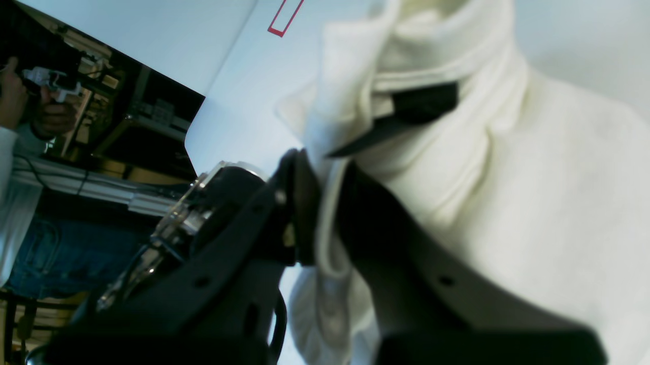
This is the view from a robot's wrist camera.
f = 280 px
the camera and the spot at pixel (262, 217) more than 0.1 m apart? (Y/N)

N

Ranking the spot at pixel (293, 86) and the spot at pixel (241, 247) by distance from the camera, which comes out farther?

spot at pixel (293, 86)

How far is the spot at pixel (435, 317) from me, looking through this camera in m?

0.056

